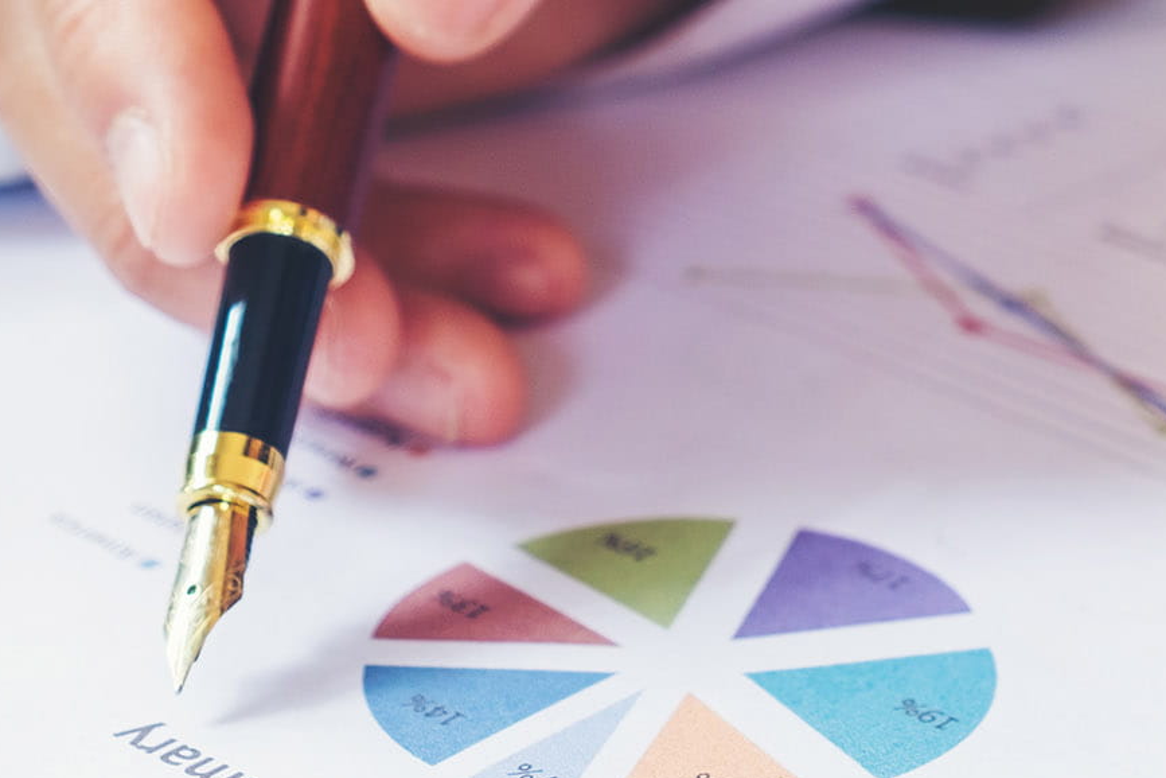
Taking depth into account, the black pen barrel at (264, 337) and the gold pen nib at (206, 580) are 0.030 m apart.
Taking depth into account, pixel (911, 444) and pixel (404, 544) are 0.062 m apart.
Taking depth into account, pixel (525, 246) and pixel (265, 326) are 0.069 m apart.
The estimated depth of the black pen barrel from the camera is 0.299 m.
The estimated depth of the gold pen nib from the camera is 0.282 m.
Looking at pixel (404, 544) and pixel (525, 246), the one further back is pixel (525, 246).
Pixel (265, 326) lies at roughly 0.300 m from the camera.
